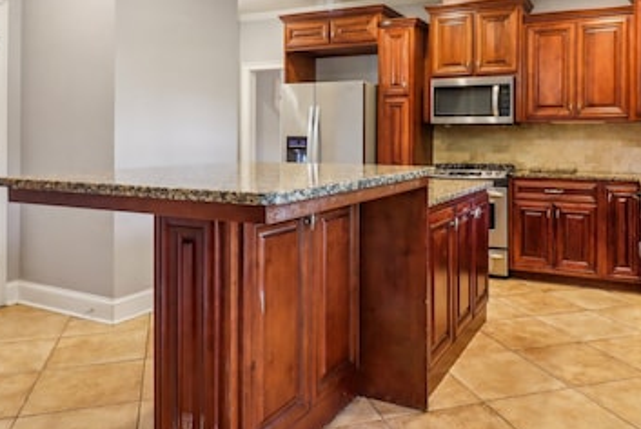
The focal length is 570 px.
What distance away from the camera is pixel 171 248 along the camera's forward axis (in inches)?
69.2

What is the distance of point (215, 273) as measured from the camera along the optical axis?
5.51ft

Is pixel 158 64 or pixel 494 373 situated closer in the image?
pixel 494 373

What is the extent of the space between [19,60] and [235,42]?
148cm

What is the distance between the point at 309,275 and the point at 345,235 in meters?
0.31

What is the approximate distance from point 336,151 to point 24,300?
102 inches

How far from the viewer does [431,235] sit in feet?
7.97

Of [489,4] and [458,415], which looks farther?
[489,4]

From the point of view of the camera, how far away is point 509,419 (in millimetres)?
2341

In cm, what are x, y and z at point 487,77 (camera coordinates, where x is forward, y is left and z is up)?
(463, -142, 117)

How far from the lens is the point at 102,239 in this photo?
361 cm

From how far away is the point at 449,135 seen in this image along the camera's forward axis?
17.3ft

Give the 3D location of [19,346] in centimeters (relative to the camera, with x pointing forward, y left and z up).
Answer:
(324, 161, -69)

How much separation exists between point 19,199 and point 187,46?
8.22 ft

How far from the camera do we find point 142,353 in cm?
311

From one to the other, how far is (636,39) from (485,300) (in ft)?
7.90

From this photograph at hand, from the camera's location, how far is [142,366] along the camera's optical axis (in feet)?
9.66

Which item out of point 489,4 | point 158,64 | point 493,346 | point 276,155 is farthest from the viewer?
point 276,155

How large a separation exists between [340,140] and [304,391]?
3.12 meters

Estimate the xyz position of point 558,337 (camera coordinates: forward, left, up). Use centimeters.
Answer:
(327, -137, -69)

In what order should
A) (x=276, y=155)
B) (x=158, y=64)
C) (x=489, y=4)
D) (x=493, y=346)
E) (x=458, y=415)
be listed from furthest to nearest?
(x=276, y=155) > (x=489, y=4) > (x=158, y=64) > (x=493, y=346) > (x=458, y=415)

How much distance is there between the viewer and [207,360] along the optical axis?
174 cm
